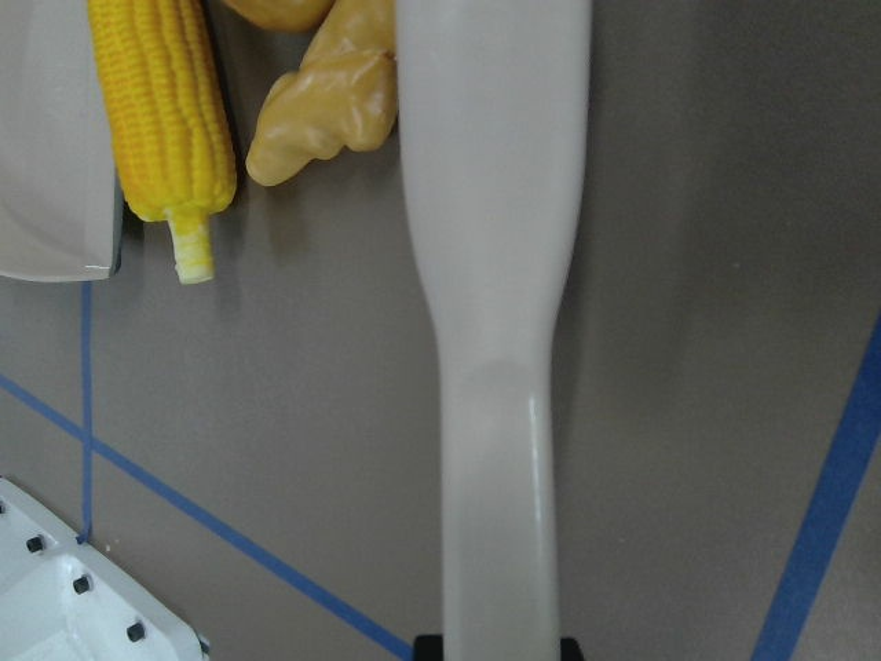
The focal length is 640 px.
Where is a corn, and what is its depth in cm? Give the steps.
Position in the image: (172, 145)
Edges: (112, 147), (226, 124)
Apparent size = sqrt((226 - 112)^2 + (147 - 124)^2) = 116 px
Actual size ≈ 4.8 cm
Distance from the camera = focal length * actual size / apparent size = 640 * 4.8 / 116 = 26.5 cm
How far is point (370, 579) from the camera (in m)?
0.293
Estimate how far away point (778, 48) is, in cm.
17.4
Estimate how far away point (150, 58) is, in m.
0.264
